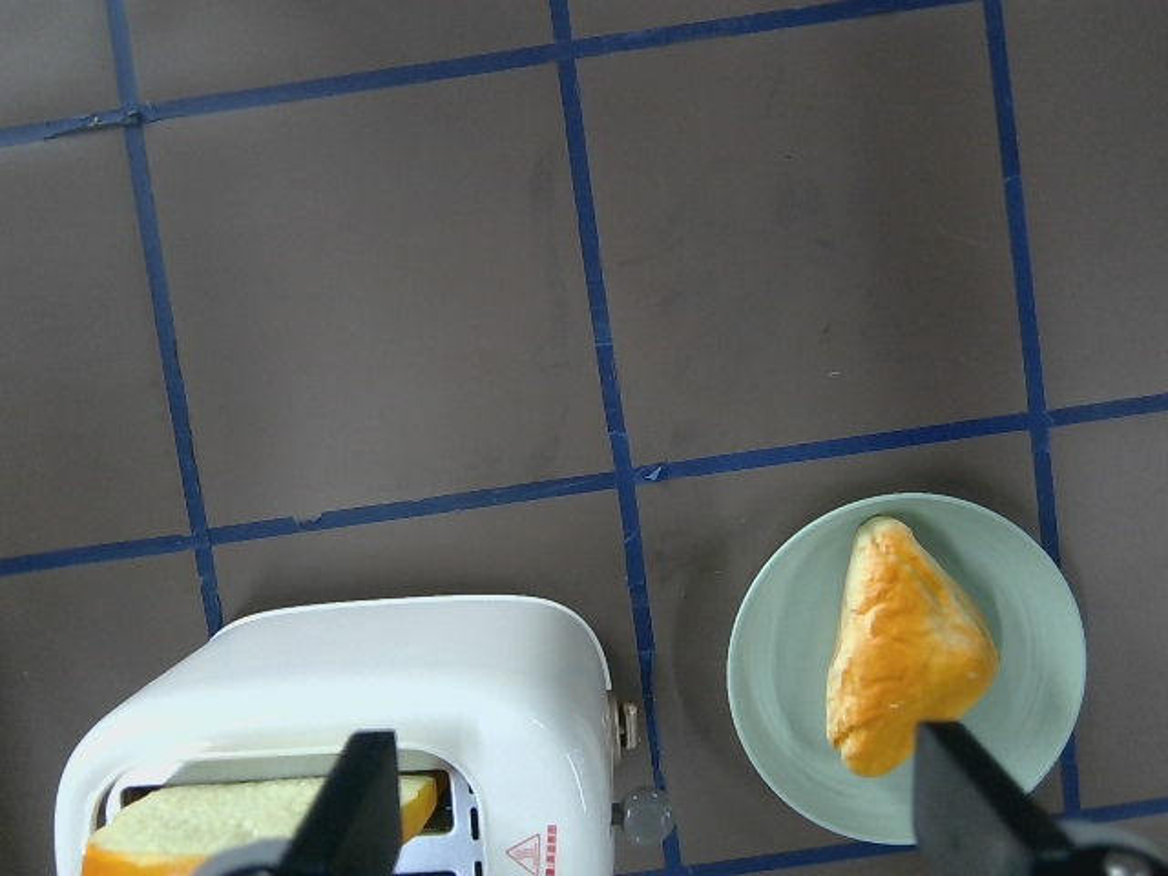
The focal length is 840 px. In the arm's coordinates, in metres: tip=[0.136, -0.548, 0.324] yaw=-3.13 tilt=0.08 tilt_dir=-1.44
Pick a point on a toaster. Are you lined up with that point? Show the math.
Toaster: pixel (364, 683)
Going straight down, the gripper lands at: (616, 530)
Error right in the image ≈ -0.109 m
Error up in the image ≈ -0.045 m
Image right, in the arm's axes = (cos(yaw), sin(yaw)) = (cos(-3.13), sin(-3.13)) = (-1.000, -0.012)
Image up, in the arm's axes = (-sin(yaw), cos(yaw)) = (0.012, -1.000)
Move = error right × image right + error up × image up = -0.109 × (-1.000, -0.012) + (-0.045) × (0.012, -1.000) = (0.108, 0.046) m
Target = tip + move = (0.136, -0.548) + (0.108, 0.046) = (0.244, -0.502) m
Length of the move = √(0.108² + 0.046²) = 0.117 m
Lined up (within 0.02 m)? 0.117 ≥ 0.02, so no
